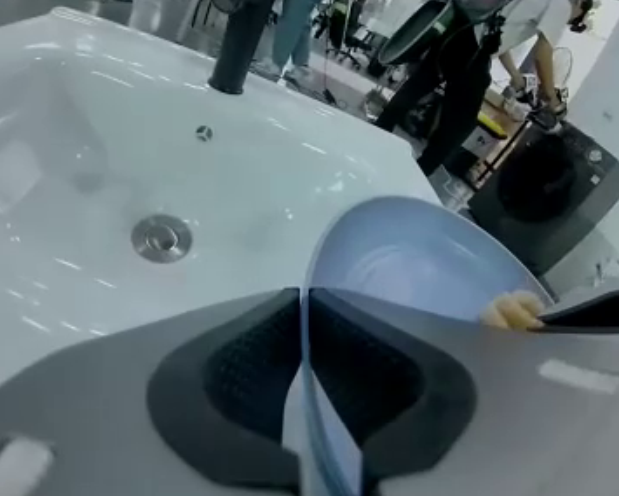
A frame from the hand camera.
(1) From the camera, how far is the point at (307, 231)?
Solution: 11.3 inches
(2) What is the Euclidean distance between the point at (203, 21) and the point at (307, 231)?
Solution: 104.1 inches
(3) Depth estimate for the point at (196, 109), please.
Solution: 9.8 inches
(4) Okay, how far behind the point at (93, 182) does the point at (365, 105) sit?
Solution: 75.3 inches
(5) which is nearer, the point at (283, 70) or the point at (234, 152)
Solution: the point at (234, 152)
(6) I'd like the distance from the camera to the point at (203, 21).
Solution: 67.5 inches
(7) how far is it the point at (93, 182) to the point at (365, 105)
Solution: 94.1 inches
